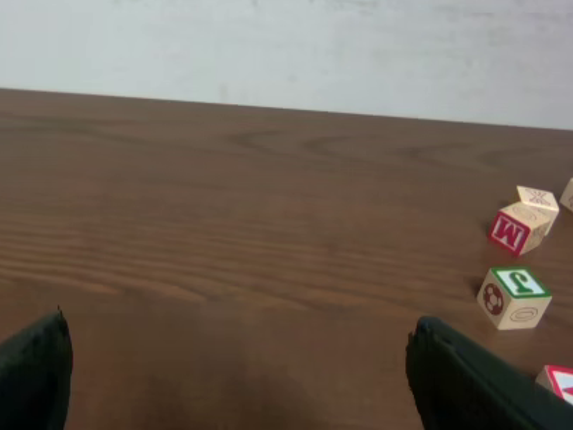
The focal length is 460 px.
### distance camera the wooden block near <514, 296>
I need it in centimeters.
about 29.4 centimeters

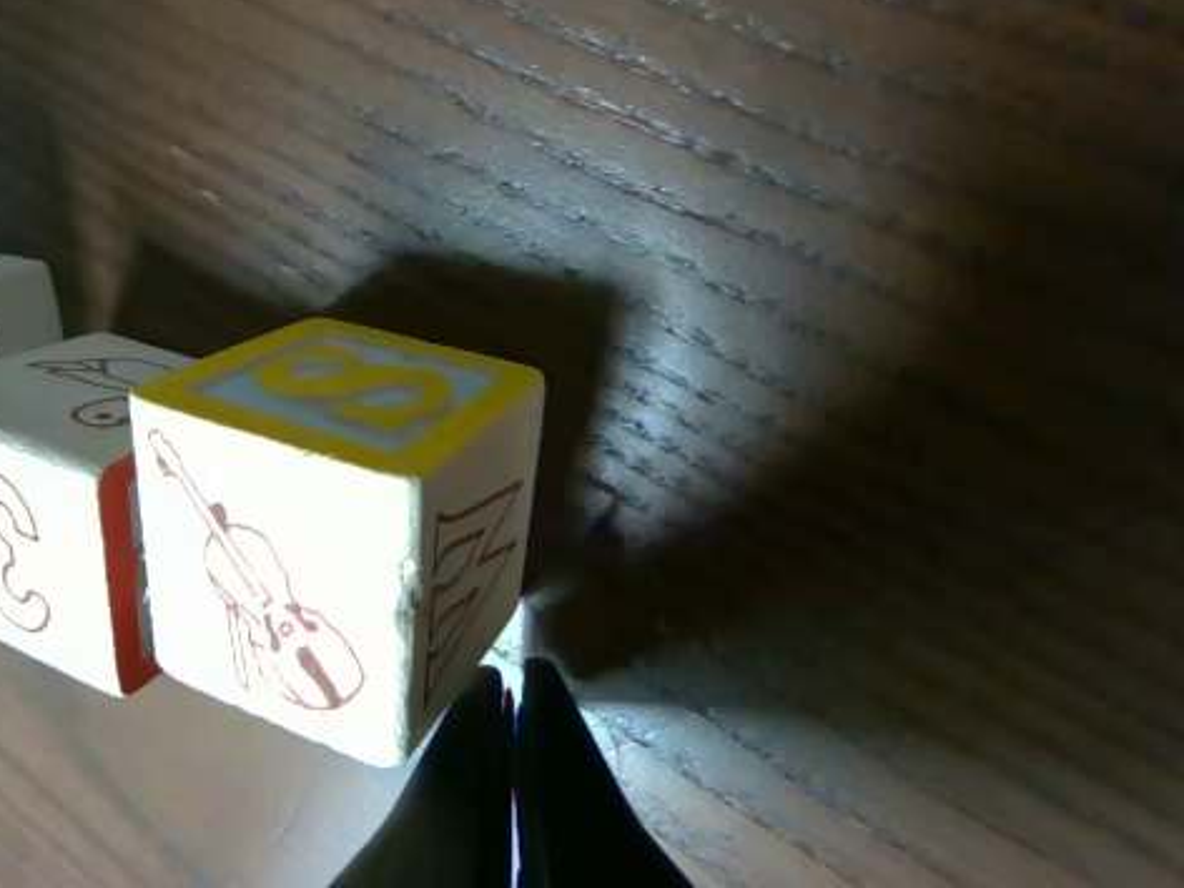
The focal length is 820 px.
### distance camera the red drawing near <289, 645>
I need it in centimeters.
about 7.2 centimeters

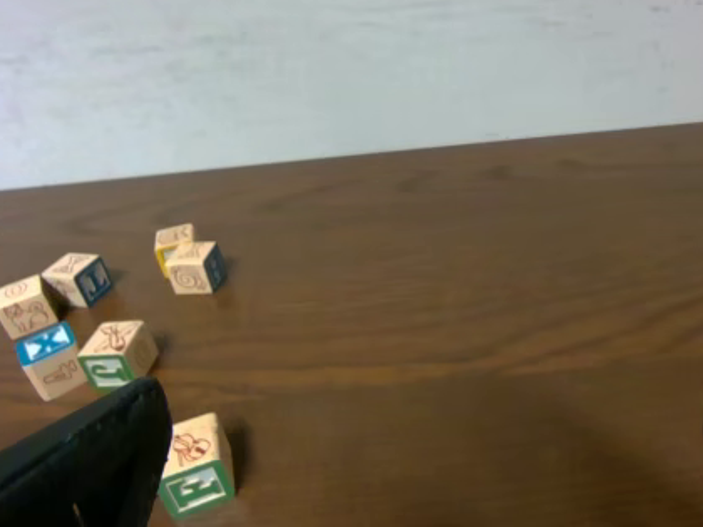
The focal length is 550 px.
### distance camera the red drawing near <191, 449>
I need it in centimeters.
about 25.6 centimeters

